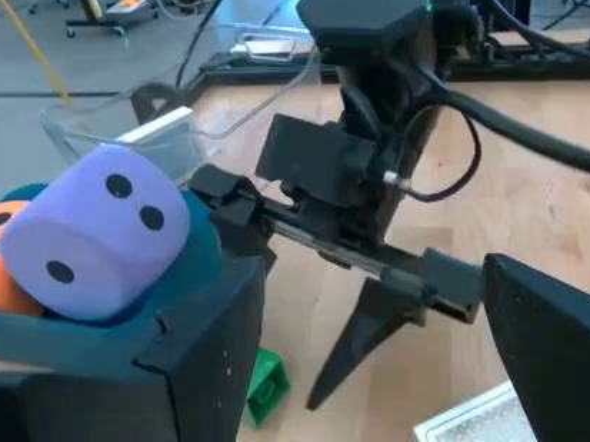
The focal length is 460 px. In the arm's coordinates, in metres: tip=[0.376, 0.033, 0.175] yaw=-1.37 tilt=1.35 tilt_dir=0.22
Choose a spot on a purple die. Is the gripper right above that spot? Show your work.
Purple die: pixel (100, 225)
Where the gripper would land: below the image
Gap right in the image ≈ -0.140 m
Gap up in the image ≈ 0.117 m
Image right, in the arm's axes = (cos(yaw), sin(yaw)) = (cos(-1.37), sin(-1.37)) = (0.199, -0.980)
Image up, in the arm's axes = (-sin(yaw), cos(yaw)) = (0.980, 0.199)
Move = gap right · image right + gap up · image up = -0.140 · (0.199, -0.980) + 0.117 · (0.980, 0.199) = (0.087, 0.160) m
Goal = tip + move = (0.376, 0.033) + (0.087, 0.160) = (0.463, 0.193) m
Length of the move = √(0.087² + 0.160²) = 0.182 m
Lined up (within 0.02 m)? 0.182 ≥ 0.02, so no
